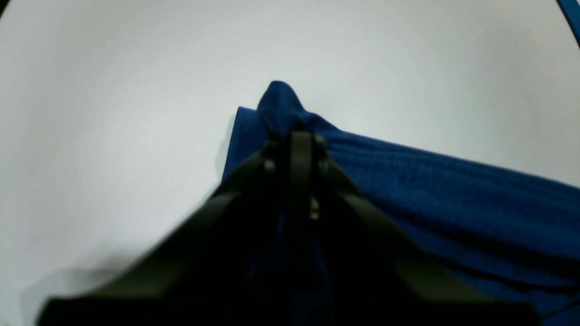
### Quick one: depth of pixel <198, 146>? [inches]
5 in

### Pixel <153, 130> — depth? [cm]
14 cm

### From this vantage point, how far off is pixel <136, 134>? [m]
0.13 m

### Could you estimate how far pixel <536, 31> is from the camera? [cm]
24 cm

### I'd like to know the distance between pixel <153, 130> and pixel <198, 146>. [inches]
1 in

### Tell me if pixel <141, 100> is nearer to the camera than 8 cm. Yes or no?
no

